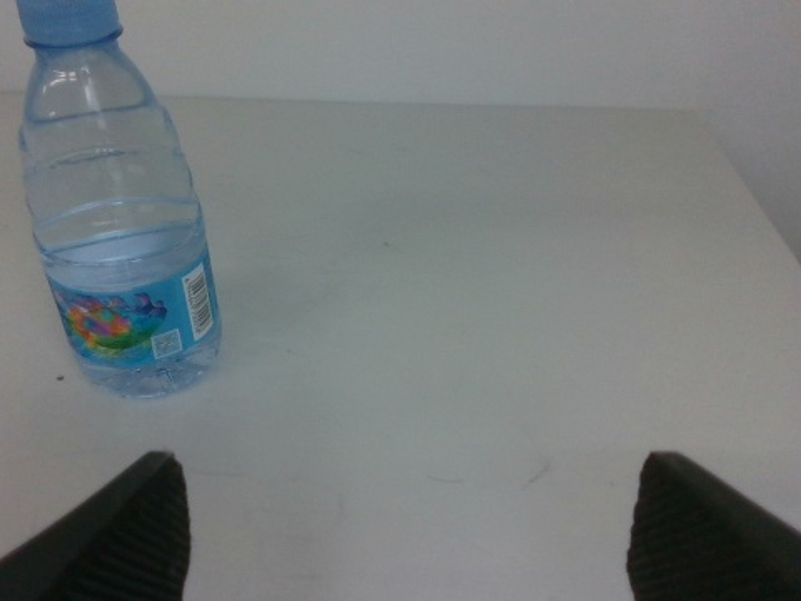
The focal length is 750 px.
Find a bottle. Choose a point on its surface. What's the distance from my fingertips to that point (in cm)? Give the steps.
Where the fingertips would meet: at (415, 501), depth ≈ 11.9 cm
Bottle: at (119, 236), depth ≈ 28.8 cm
Forward = object depth - fingertip depth = 28.8 - 11.9 = 16.9 cm
Right of the fingertips ≈ -10.3 cm
Down from the fingertips ≈ -5.6 cm
Straight-line distance = sqrt(forward^2 + right^2 + down^2) = sqrt(16.9^2 + (-10.3)^2 + (-5.6)^2) = 20.6 cm
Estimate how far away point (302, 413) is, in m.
0.33
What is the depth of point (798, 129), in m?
0.62
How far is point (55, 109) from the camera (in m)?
0.26
